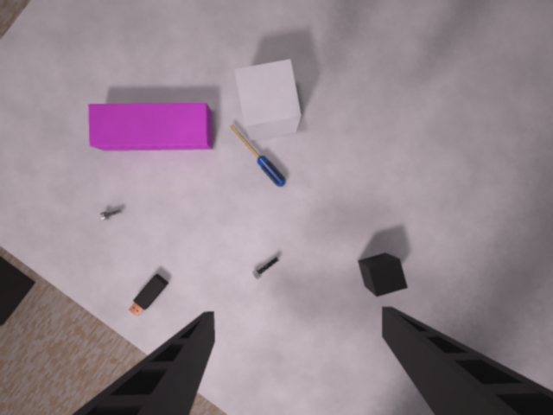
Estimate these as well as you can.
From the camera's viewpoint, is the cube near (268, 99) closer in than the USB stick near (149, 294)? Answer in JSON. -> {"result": true}
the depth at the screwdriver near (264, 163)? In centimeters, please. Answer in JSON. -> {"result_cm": 27.2}
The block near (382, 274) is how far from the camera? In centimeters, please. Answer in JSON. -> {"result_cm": 25.4}
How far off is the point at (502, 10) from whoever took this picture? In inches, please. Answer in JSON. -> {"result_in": 11.3}
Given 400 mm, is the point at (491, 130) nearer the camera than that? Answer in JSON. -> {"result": true}
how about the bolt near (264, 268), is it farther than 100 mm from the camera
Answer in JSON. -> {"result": true}
